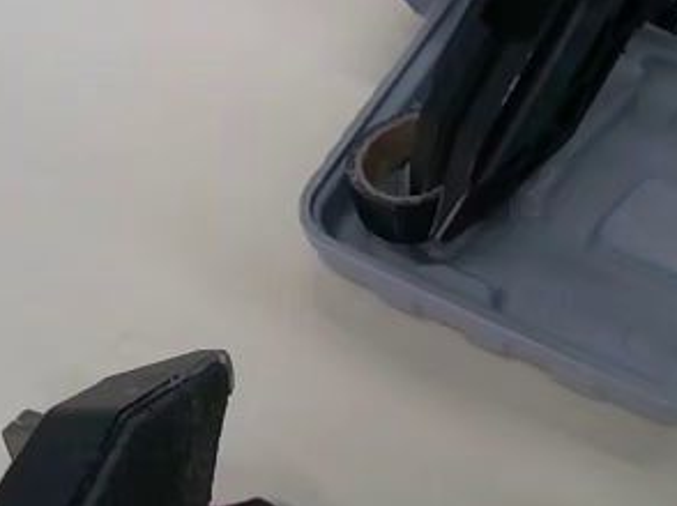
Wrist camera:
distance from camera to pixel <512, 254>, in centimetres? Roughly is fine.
About 24 centimetres.
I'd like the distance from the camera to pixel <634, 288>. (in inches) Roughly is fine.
About 9 inches.
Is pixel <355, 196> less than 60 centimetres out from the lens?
yes
